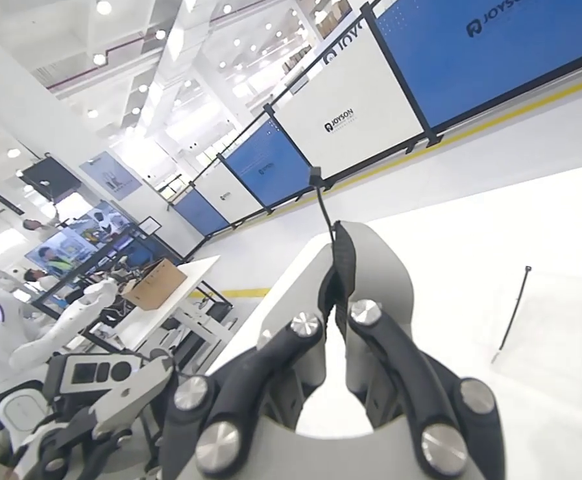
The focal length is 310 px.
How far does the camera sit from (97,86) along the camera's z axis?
5377mm

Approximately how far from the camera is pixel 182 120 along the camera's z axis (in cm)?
580.0

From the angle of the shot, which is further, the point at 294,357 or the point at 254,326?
the point at 254,326

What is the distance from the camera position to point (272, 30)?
5463 mm

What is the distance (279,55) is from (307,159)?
10.758 feet

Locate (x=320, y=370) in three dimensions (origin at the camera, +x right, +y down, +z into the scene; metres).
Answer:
(0.010, 0.039, 0.086)

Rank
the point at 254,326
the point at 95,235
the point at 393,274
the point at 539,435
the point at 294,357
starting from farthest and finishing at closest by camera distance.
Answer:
the point at 95,235
the point at 254,326
the point at 539,435
the point at 393,274
the point at 294,357

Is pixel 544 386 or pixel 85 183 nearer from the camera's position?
pixel 544 386

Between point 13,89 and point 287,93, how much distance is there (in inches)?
162.21

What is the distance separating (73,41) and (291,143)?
4.234 meters

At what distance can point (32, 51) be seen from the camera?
195.54 inches

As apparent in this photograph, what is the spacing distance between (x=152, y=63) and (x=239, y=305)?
5.072m

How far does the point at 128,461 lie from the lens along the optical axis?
214mm

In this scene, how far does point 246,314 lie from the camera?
2.334m

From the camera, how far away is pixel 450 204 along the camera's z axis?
1.580ft

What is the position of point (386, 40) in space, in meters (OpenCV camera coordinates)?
(0.712, -1.449, 2.065)

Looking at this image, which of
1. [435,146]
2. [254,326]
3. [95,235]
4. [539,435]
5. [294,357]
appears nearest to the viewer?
[294,357]

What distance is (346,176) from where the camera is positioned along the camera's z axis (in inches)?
124.78

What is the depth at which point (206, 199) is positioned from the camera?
5246mm

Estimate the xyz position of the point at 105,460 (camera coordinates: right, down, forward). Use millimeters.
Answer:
(-117, 143, 205)

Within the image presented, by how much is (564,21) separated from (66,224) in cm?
594.8

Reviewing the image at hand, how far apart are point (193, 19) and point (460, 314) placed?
20.370 feet

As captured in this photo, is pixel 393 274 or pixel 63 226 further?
pixel 63 226
